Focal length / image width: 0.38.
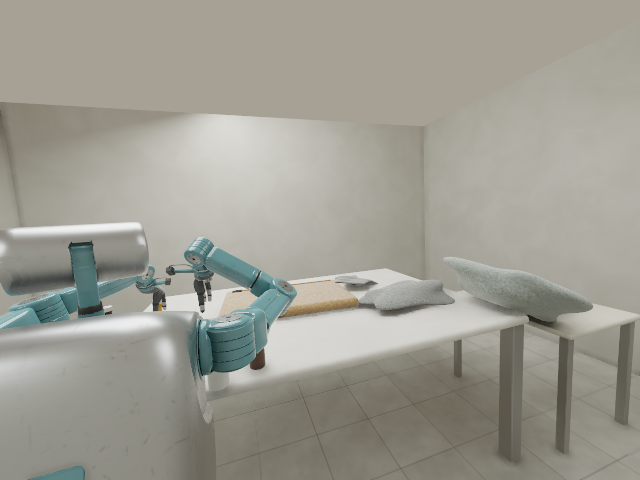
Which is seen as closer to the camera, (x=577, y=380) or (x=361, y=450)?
(x=361, y=450)

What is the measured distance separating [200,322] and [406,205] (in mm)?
3467

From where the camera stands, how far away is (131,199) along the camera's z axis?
2.622m

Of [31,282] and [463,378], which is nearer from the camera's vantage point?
[31,282]

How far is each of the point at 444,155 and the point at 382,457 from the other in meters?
3.175

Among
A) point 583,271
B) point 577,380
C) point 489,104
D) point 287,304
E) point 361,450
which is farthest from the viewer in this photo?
point 489,104

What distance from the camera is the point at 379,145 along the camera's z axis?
3.408 m

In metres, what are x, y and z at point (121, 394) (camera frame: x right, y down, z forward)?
(-0.247, 0.192, 0.323)

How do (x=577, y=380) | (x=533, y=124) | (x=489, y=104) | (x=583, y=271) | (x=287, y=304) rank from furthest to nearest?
1. (x=489, y=104)
2. (x=533, y=124)
3. (x=583, y=271)
4. (x=577, y=380)
5. (x=287, y=304)

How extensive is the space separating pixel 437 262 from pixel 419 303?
2470mm

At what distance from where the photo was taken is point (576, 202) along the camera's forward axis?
2.043 meters

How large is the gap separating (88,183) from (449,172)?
3909mm

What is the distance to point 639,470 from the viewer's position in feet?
3.847

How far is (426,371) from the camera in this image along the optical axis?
6.451 ft

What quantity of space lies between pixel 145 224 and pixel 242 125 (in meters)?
1.467

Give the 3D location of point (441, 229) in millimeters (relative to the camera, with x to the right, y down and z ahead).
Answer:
(1598, -138, 3421)

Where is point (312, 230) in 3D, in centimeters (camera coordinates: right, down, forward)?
(-9.3, -11.8, 322.2)

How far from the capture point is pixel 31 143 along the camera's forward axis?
7.731 feet

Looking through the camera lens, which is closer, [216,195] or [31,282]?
[31,282]

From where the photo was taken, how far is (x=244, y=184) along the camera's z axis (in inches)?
115.67

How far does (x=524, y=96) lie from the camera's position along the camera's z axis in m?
2.337

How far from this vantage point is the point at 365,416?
156.6 centimetres

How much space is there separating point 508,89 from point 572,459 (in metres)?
2.820
